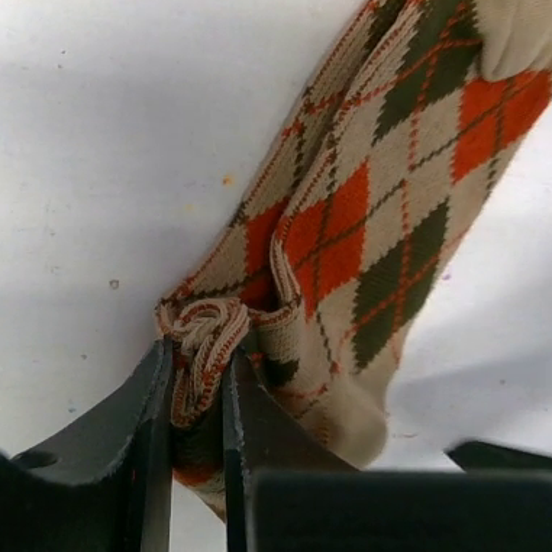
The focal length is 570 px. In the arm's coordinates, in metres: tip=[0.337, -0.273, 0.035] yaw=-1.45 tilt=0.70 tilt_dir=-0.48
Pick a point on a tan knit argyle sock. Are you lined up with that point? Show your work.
Tan knit argyle sock: at (397, 141)
Going straight down, the gripper lands at: (204, 356)
Offset right in the picture ≈ 0.069 m
Offset up in the picture ≈ 0.053 m
Picture right, in the arm's axes = (cos(yaw), sin(yaw)) = (cos(-1.45), sin(-1.45)) = (0.121, -0.993)
Picture up, in the arm's axes = (-sin(yaw), cos(yaw)) = (0.993, 0.121)
Move = offset right · picture right + offset up · picture up = 0.069 · (0.121, -0.993) + 0.053 · (0.993, 0.121) = (0.061, -0.062) m
New position = tip + move = (0.337, -0.273) + (0.061, -0.062) = (0.398, -0.335) m
Length of the move = √(0.061² + (-0.062)²) = 0.087 m
Lined up (within 0.02 m)? 0.087 ≥ 0.02, so no
